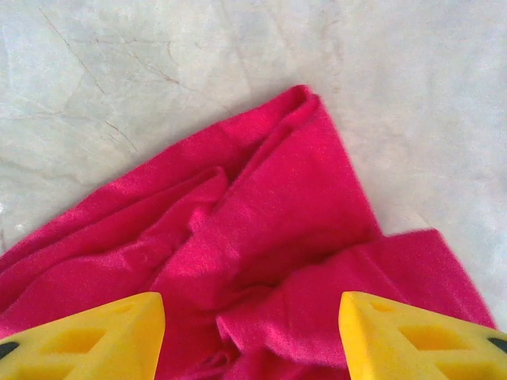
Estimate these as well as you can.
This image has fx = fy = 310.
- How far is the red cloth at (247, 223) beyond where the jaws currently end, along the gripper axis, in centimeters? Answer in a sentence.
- The red cloth at (247, 223) lies ahead of the gripper tips, along the gripper axis, by 4.9 centimeters.
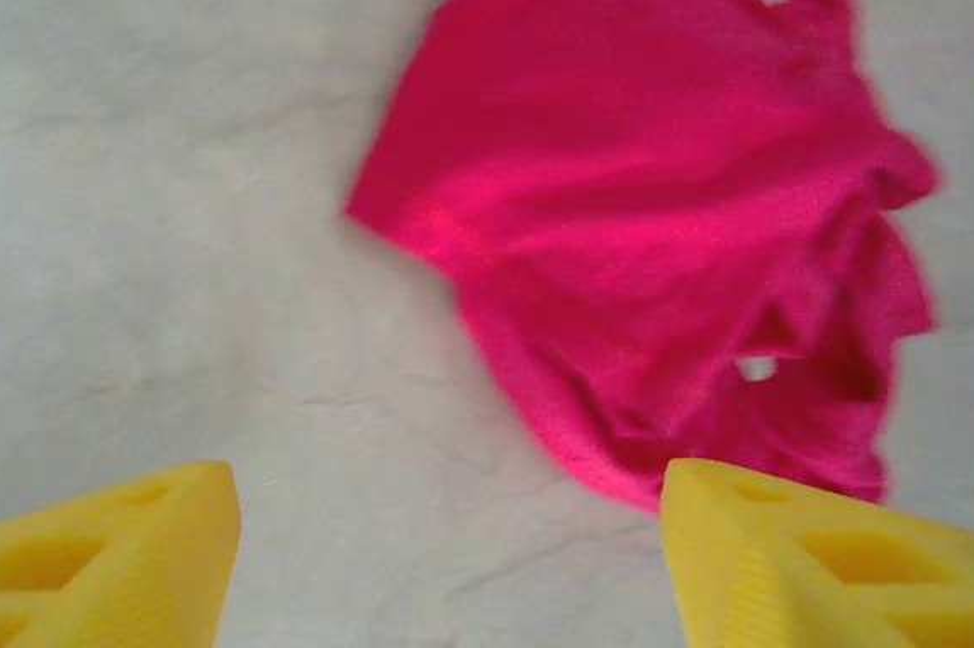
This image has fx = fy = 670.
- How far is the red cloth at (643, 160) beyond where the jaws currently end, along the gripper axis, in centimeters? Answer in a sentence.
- The red cloth at (643, 160) lies ahead of the gripper tips, along the gripper axis, by 15.3 centimeters.
